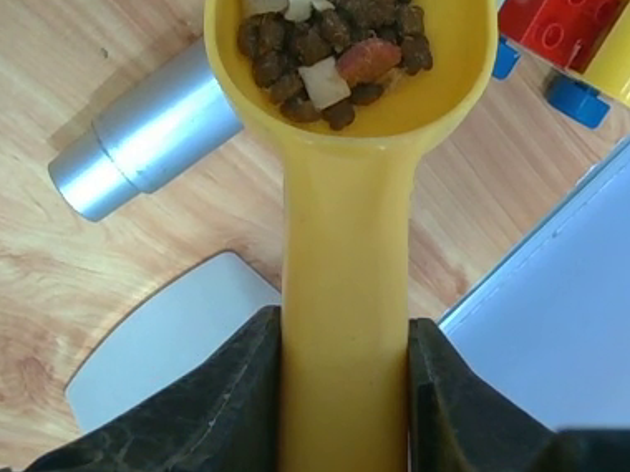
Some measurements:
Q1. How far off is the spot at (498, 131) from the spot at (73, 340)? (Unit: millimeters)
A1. 204 mm.

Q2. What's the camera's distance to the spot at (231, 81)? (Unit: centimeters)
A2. 14 cm.

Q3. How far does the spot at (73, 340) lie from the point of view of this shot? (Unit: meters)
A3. 0.30 m.

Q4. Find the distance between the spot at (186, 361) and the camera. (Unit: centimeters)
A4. 27 cm.

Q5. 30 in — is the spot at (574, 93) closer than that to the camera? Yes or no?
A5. Yes.

